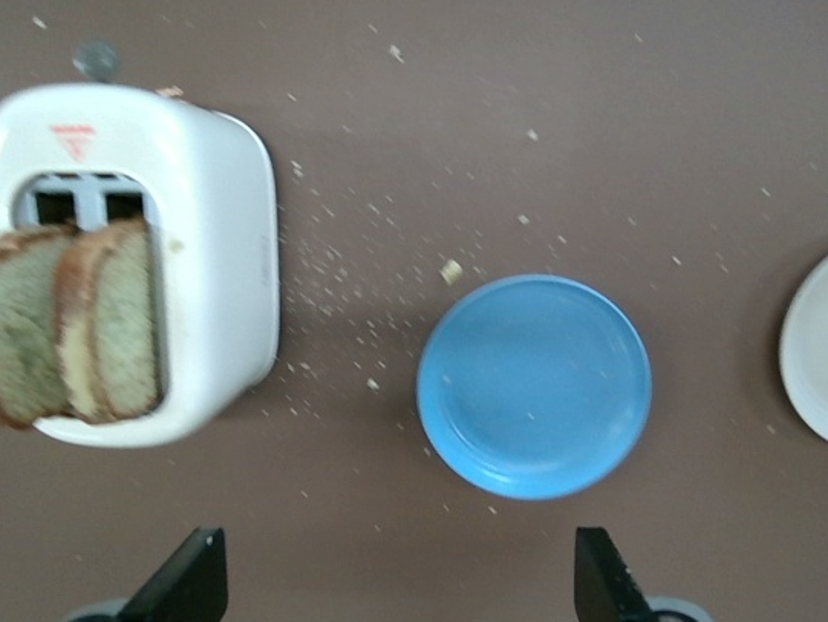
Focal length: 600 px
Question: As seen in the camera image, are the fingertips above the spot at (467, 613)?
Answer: Yes.

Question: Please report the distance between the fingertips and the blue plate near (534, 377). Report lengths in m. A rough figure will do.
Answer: 0.37m from the fingertips.

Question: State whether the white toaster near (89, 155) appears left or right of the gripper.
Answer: The white toaster near (89, 155)? left.

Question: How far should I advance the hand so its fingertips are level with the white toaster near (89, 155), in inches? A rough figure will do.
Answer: Roughly 7in ahead of the tips.

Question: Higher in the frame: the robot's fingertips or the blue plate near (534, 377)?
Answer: In the frame, the blue plate near (534, 377) appears higher than the robot's fingertips.

